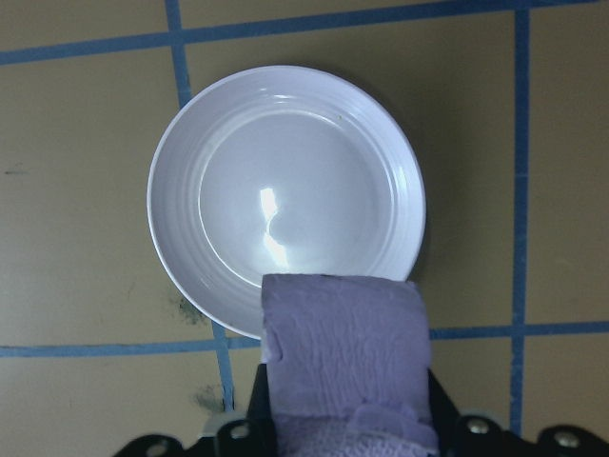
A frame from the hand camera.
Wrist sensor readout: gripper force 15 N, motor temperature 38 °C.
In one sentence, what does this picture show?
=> It shows an empty white plate on a tan surface with blue grid lines, with a pale purplish-grey piece and dark hardware at the bottom of the view.
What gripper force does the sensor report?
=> 15 N
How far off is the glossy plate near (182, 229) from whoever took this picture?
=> Close to 336 mm.
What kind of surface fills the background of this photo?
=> It is a tan surface divided into a grid by blue lines.
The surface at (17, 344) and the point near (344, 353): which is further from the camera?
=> The surface at (17, 344) is further.
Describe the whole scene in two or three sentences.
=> A round white plate with a shiny surface sits empty on a tan surface marked with a grid of blue lines. At the bottom of the view, a pale purplish-grey piece with dark parts around it, seemingly part of the gripper, overlaps the plate's lower edge.
